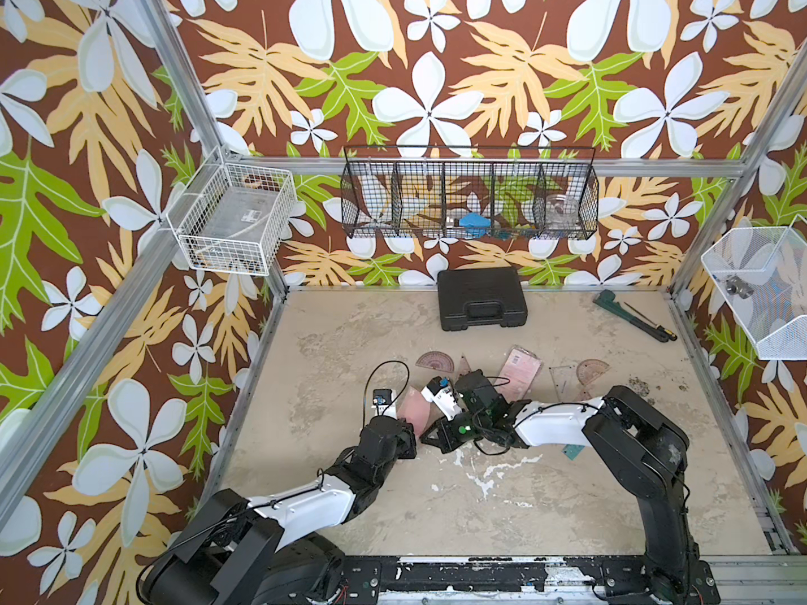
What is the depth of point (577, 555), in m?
0.793
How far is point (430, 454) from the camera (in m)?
0.913
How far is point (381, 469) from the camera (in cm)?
70.4
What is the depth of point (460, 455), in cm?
91.3
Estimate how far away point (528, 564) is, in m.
0.792
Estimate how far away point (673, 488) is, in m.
0.550
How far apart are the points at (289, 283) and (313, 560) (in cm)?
86.4
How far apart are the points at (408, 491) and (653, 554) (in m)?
0.467
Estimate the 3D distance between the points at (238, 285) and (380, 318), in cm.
36.6
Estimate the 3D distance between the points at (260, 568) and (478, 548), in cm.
46.8
